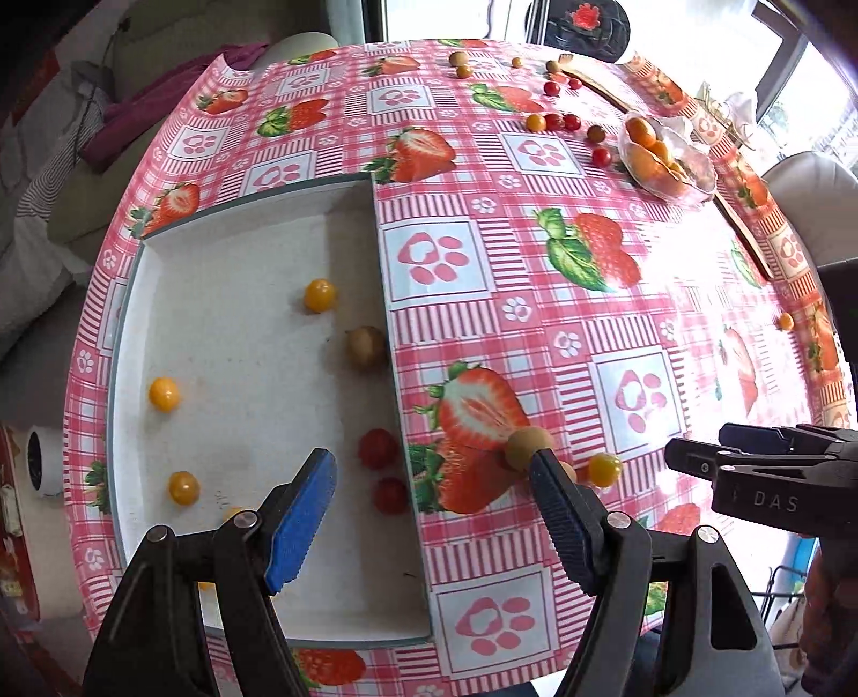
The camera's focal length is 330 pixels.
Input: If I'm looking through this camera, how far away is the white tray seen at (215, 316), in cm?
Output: Estimated at 19.9 centimetres.
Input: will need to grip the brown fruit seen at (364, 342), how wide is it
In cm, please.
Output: Probably around 2.2 centimetres.
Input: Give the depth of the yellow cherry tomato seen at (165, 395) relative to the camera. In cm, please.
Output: It's 16.2 centimetres away.
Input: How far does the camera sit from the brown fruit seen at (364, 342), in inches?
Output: That's 6.8 inches.
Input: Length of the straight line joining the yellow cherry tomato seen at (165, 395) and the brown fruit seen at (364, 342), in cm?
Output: Just about 14.0 centimetres.
